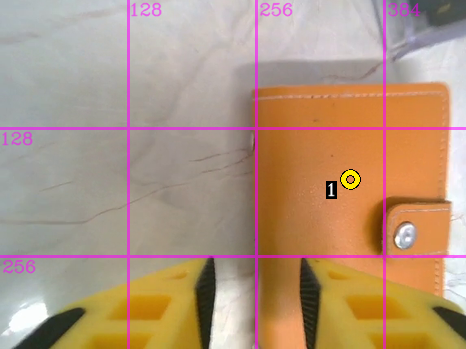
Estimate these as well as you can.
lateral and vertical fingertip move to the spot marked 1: 3.0 cm right and 1.9 cm up
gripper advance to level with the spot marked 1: 2.2 cm
